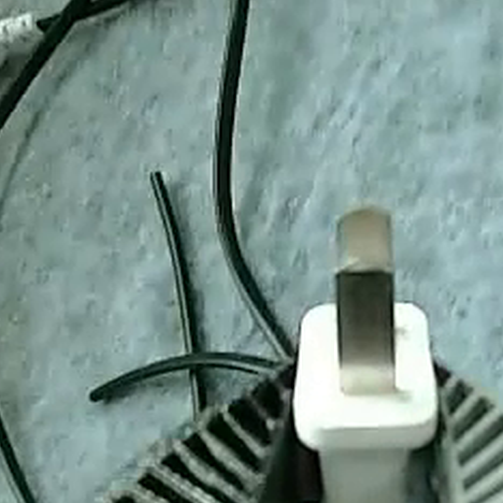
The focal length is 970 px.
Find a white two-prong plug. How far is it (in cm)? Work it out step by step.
Pixel: (364, 357)
Edges: (295, 423), (435, 423)
Span in pixels = 435 − 295 = 140 px
Actual span ≈ 1.6 cm
Distance = focal length × actual span / span in pixels = 970 × 1.6 / 140 = 11.1 cm
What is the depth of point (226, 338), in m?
0.251
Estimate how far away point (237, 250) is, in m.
0.251
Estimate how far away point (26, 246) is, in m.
0.303
